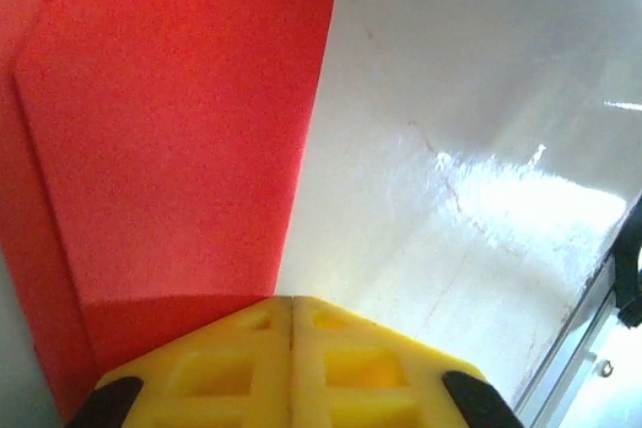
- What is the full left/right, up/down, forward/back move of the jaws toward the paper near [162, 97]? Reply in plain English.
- 0.019 metres to the left, 0.048 metres up and 0.005 metres back in the hand's frame.
